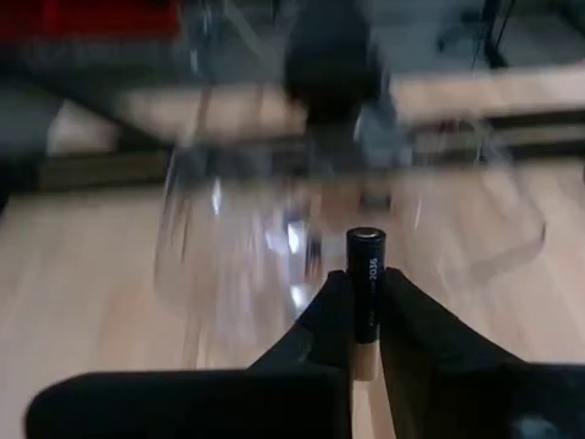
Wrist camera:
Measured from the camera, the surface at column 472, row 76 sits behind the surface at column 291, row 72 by 195 mm.
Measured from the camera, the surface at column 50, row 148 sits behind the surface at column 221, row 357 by 175 mm.
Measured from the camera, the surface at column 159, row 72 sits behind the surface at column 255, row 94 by 1409 mm.
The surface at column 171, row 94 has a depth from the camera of 567 mm.
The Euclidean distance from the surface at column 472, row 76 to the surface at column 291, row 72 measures 329 mm.
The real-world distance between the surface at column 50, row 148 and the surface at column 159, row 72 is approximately 1627 mm.
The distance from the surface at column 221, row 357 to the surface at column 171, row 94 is 393 mm.
